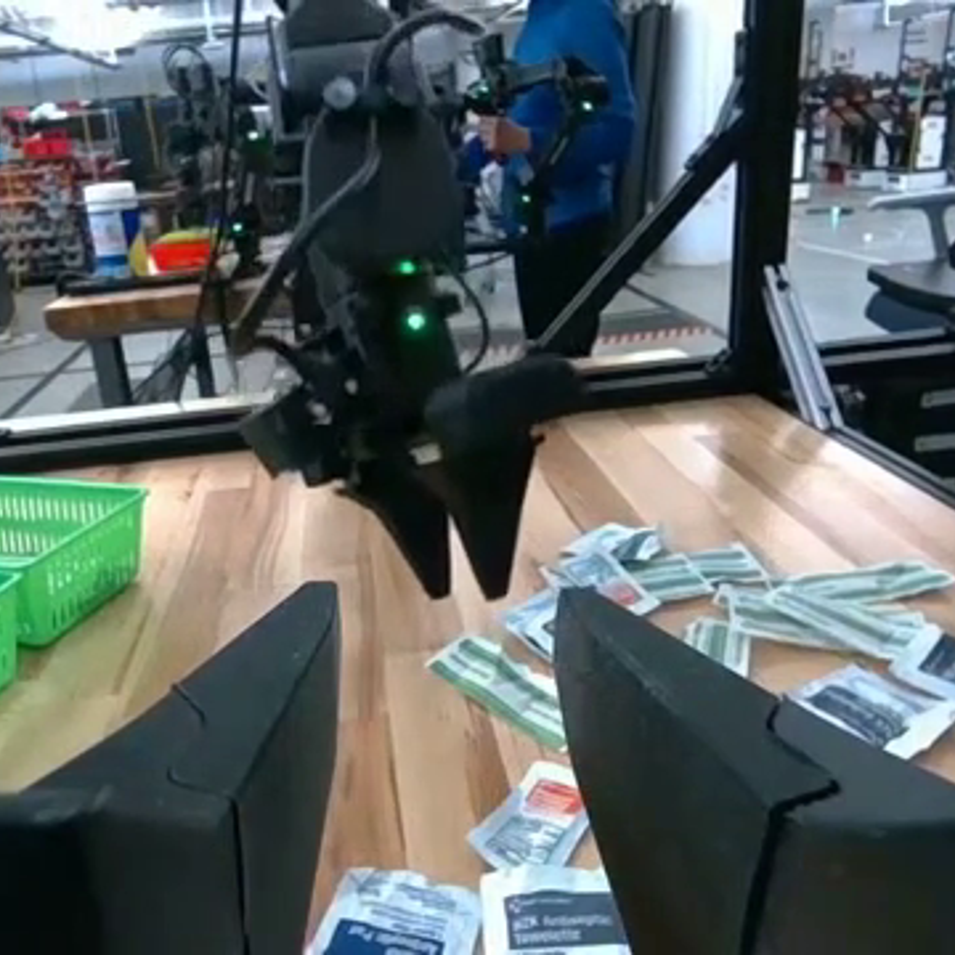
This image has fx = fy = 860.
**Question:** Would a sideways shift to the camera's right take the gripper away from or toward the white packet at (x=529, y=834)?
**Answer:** toward

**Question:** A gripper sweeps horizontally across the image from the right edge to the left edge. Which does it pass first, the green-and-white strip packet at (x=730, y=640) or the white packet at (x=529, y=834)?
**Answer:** the green-and-white strip packet

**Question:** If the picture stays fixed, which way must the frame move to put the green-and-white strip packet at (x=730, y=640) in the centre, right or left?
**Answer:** right

